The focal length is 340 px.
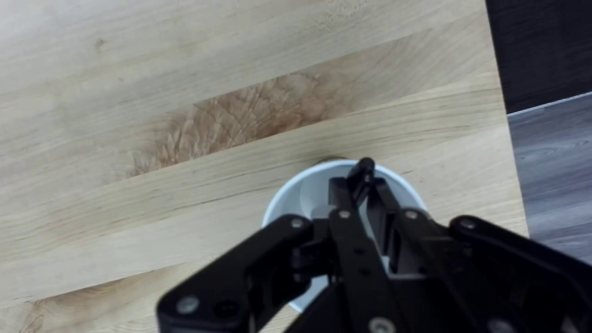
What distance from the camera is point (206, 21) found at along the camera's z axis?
26.0 cm

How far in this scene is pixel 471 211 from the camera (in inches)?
10.93

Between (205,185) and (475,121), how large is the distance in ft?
0.730

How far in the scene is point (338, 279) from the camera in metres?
0.094

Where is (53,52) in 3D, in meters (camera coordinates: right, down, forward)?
(-0.195, -0.092, 0.272)

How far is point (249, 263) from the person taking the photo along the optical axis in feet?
0.321

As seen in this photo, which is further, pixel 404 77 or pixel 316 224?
pixel 404 77

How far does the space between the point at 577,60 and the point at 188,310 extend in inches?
54.22

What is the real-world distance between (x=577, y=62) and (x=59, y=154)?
1.361 m

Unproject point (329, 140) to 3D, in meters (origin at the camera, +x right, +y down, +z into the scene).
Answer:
(0.026, -0.022, 0.273)

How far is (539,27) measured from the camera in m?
1.045

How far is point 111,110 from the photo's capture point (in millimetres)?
279

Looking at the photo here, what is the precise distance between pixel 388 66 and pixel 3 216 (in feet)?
1.171

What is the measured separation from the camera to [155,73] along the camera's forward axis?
270mm

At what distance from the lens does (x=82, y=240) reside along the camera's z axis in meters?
0.304

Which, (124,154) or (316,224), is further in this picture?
(124,154)

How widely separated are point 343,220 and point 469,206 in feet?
0.645

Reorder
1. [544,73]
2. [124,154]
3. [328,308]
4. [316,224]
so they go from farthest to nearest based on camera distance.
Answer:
[544,73]
[124,154]
[316,224]
[328,308]

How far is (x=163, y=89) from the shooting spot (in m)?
0.273

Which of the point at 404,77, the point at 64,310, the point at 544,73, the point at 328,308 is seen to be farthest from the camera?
the point at 544,73

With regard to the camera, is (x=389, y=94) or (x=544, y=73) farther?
(x=544, y=73)

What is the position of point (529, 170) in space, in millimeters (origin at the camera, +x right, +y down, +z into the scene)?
(786, 11, 1154)

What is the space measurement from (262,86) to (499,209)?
21.6cm
